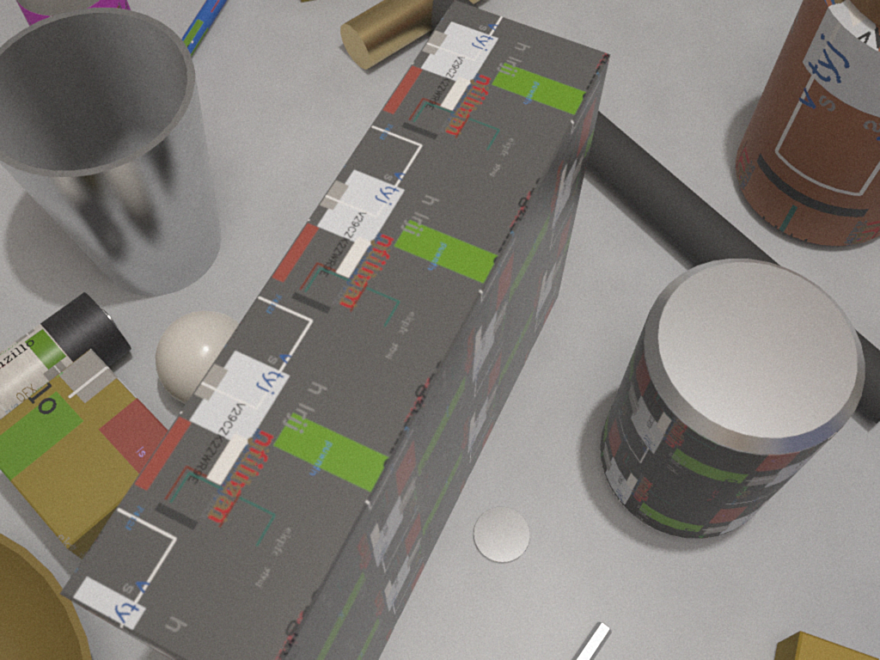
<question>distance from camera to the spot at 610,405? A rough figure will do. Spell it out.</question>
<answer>seventeen inches</answer>
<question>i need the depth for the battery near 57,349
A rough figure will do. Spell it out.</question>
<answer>sixteen inches</answer>
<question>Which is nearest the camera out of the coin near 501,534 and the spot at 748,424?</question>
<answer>the spot at 748,424</answer>
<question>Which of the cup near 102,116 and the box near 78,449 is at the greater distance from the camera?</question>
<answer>the cup</answer>
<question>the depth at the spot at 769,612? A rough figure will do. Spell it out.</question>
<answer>fifteen inches</answer>
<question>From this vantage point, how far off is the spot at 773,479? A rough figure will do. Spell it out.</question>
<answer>thirteen inches</answer>
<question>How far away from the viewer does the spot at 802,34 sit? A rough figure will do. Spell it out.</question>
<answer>fifteen inches</answer>
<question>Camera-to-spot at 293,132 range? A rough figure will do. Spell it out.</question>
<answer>twenty inches</answer>
